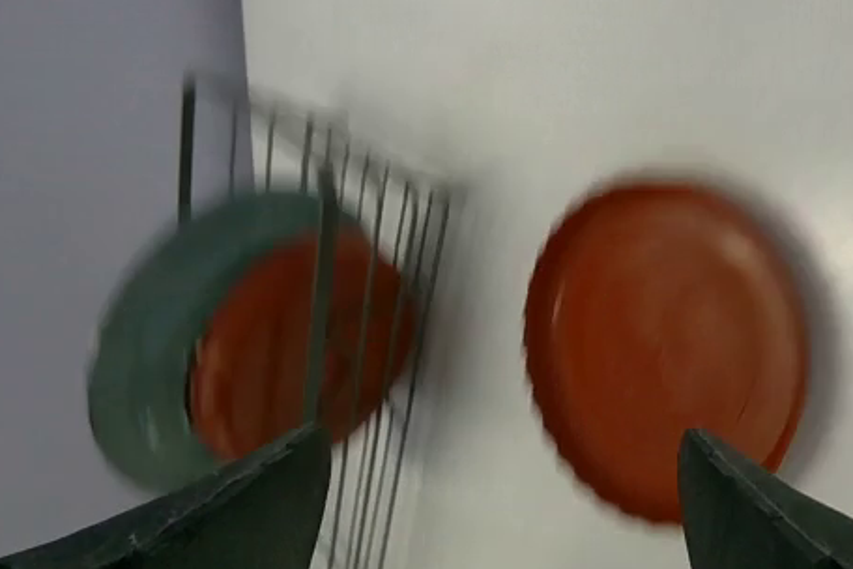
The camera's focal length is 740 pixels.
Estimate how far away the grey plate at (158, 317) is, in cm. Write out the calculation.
Actual size ≈ 17.6 cm
Opposite edges: (125, 476), (243, 195)
Size in the image = sqrt((243 - 125)^2 + (476 - 195)^2) = 305 px
Depth = focal length * actual size / size in the image = 740 * 17.6 / 305 = 42.7 cm
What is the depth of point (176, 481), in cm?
44.9
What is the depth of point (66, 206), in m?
0.687
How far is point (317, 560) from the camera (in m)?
0.721
